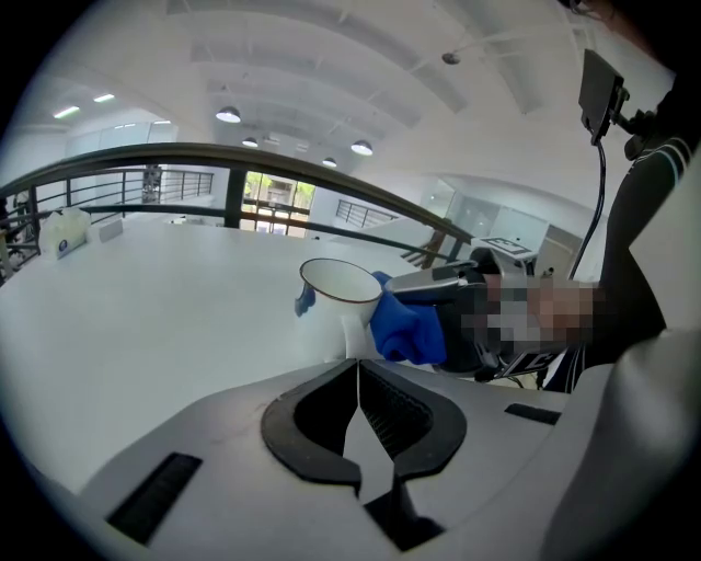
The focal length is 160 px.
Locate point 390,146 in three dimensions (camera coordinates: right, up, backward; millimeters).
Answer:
(1039, 3956, -4073)

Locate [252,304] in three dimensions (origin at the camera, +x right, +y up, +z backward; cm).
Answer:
(-15.5, -3.7, -22.5)

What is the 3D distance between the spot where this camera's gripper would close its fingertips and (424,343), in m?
0.066

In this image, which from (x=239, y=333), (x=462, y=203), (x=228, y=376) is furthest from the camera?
(x=462, y=203)

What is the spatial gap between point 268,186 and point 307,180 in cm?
578.2

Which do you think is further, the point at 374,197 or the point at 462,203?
the point at 462,203

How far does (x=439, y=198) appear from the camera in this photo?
161.55 inches

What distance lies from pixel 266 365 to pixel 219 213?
0.616 metres

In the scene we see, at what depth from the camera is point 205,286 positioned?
0.692 feet

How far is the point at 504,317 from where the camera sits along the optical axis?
0.131 metres

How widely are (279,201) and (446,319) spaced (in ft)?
20.773

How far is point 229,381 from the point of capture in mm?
125

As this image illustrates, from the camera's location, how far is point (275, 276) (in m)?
0.307

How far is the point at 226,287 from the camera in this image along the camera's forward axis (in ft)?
0.752

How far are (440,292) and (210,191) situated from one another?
277.29 inches

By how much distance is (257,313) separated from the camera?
0.703 ft

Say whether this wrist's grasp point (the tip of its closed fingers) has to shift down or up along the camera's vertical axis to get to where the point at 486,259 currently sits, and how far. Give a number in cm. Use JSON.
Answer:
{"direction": "up", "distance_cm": 7.8}

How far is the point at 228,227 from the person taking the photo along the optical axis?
1.706 ft

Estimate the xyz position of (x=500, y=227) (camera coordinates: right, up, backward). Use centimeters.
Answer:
(383.0, 139.0, -345.9)

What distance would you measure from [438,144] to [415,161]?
741 millimetres

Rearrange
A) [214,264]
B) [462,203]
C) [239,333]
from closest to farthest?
[239,333]
[214,264]
[462,203]

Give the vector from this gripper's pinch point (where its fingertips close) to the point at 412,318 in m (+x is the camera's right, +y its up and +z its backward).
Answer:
(0.045, 0.018, -0.036)

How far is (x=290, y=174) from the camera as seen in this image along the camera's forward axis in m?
0.528

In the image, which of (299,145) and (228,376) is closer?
(228,376)

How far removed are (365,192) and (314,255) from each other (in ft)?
1.321

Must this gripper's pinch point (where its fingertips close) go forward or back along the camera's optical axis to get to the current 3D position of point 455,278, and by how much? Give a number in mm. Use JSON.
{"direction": "forward", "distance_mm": 46}

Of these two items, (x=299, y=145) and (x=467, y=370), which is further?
(x=299, y=145)
